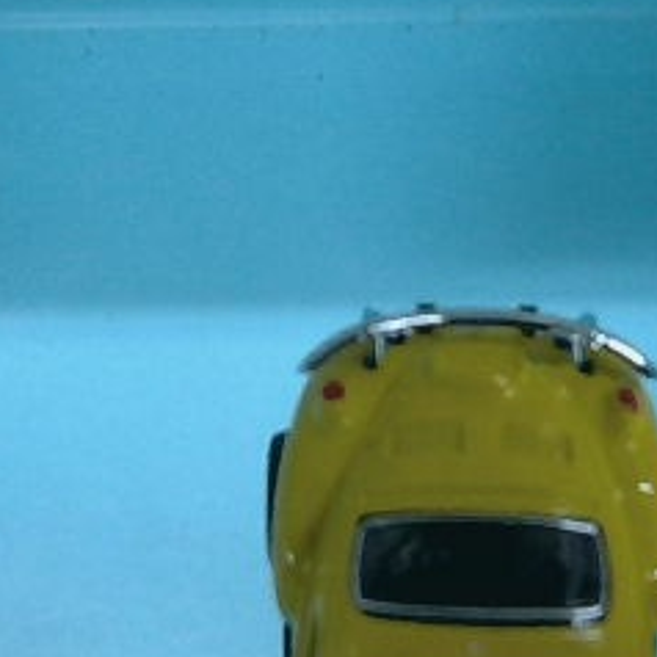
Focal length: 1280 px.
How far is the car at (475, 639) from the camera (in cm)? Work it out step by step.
Physical size ≈ 3.8 cm
Edges: (288, 639), (655, 639)
Size in pixels = 655 - 288 = 367 px
Depth = focal length * physical size / size in pixels = 1280 * 3.8 / 367 = 13.3 cm
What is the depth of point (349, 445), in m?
0.136
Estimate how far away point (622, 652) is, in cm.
12.7
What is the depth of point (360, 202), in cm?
26.3
